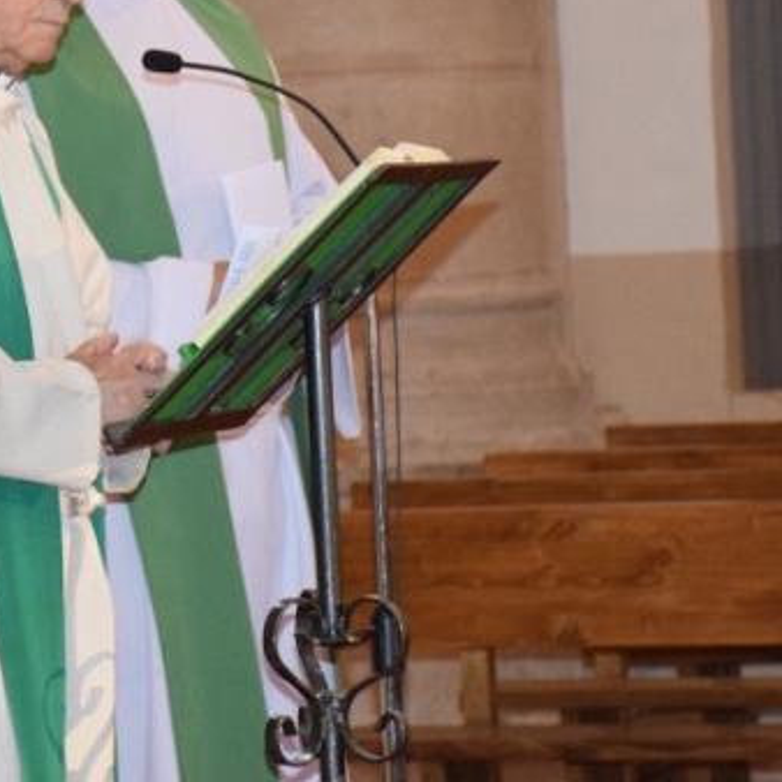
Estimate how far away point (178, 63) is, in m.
7.332
